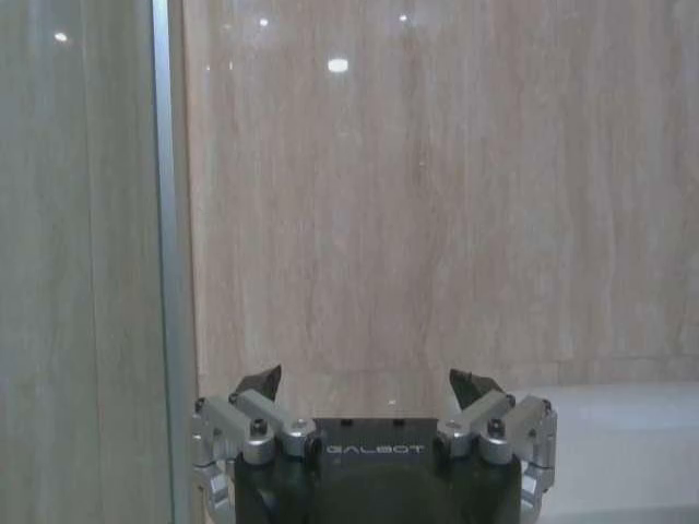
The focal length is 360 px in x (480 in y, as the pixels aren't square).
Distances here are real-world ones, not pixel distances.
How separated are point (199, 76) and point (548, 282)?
60.8 centimetres

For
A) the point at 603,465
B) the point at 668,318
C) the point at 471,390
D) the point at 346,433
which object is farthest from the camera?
the point at 668,318

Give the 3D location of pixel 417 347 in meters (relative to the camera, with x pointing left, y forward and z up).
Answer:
(-0.103, 0.559, -0.091)

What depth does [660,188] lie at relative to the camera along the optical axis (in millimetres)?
554

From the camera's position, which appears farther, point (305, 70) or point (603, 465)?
point (305, 70)

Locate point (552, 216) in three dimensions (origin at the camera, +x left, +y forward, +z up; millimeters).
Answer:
(-317, 556, 64)

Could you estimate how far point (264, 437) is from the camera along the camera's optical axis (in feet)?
0.405

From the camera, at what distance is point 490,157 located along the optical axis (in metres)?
0.562

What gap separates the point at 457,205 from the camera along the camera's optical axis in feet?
1.844

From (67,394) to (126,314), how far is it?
13.4 centimetres

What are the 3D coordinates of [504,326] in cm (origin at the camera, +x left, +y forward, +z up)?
(-23.9, 55.5, -6.6)

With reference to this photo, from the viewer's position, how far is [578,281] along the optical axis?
553mm

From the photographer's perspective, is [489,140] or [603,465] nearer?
[603,465]

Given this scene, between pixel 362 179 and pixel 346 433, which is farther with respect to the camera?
pixel 362 179

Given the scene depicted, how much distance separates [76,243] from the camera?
55.4 centimetres

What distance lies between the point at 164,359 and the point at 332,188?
12.71 inches

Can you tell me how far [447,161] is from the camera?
56.4 cm

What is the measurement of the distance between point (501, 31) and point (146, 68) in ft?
1.859

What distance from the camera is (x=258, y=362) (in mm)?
567

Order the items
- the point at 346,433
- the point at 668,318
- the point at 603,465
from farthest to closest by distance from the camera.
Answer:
the point at 668,318 → the point at 603,465 → the point at 346,433

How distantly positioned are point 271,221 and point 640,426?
51.1 cm

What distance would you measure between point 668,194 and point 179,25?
786mm

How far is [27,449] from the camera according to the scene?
55.3 cm
